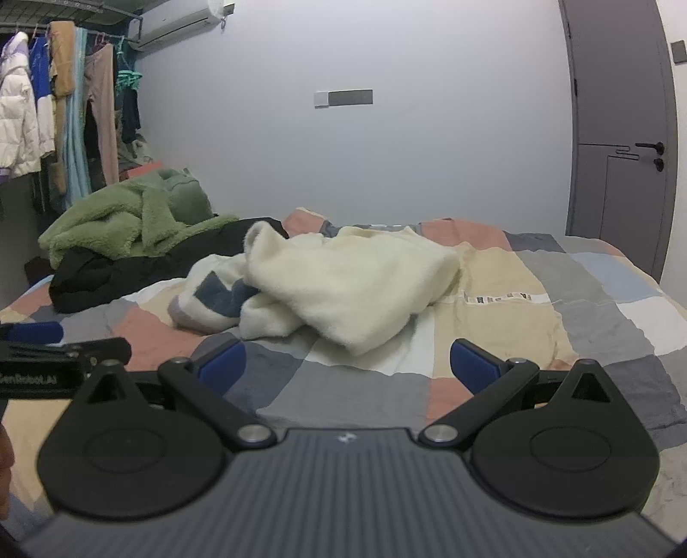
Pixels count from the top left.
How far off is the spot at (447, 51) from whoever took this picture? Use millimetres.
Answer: The range from the camera to the spot at (447, 51) is 1588 millimeters.
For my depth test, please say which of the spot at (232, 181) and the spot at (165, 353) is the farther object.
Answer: Looking at the spot at (232, 181) and the spot at (165, 353), the one further back is the spot at (232, 181).
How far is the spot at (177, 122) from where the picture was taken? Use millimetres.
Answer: The distance between the lens and the spot at (177, 122) is 2001 millimeters.
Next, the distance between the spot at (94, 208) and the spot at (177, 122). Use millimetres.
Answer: The estimated distance from the spot at (177, 122) to the spot at (94, 208) is 1720 millimeters.
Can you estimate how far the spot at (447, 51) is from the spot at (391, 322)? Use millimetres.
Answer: The straight-line distance between the spot at (391, 322) and the spot at (447, 51) is 1901 millimeters.
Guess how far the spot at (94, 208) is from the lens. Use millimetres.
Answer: In camera coordinates, the spot at (94, 208) has a depth of 667 millimeters.
